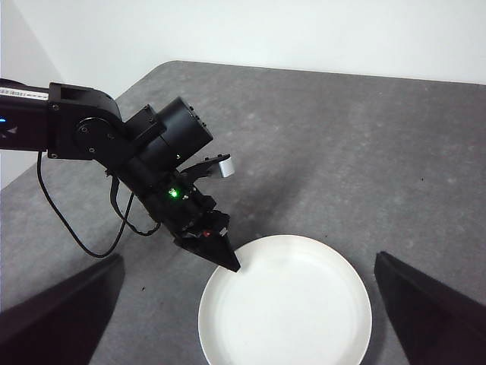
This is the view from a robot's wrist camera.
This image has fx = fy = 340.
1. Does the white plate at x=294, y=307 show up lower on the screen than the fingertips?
Yes.
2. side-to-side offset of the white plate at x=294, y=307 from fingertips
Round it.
Roughly 6 centimetres to the right.
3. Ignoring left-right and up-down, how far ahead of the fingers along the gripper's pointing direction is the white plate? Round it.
25 centimetres in the pointing direction.
